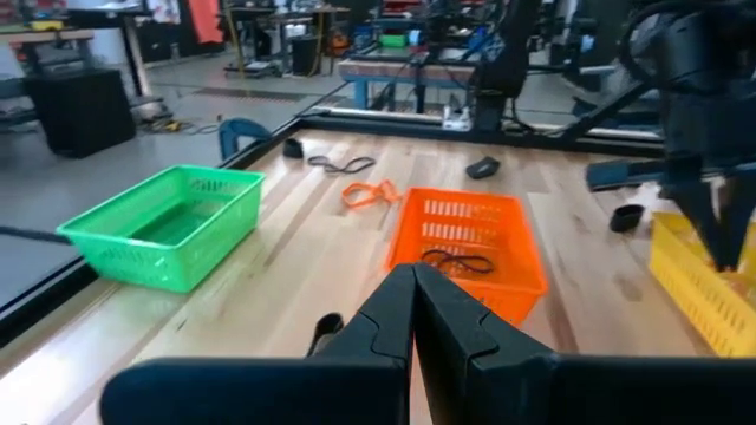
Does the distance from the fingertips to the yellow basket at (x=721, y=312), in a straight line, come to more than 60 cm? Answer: no
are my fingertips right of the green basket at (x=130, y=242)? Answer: yes
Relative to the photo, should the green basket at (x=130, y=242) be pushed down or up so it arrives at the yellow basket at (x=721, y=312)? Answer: down
